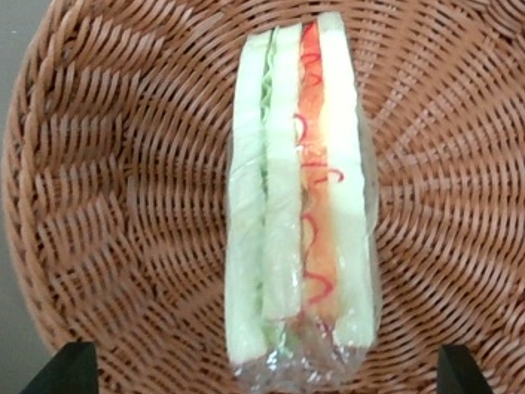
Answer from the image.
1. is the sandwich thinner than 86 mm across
Yes
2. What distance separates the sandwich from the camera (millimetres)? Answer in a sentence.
That's 202 mm.
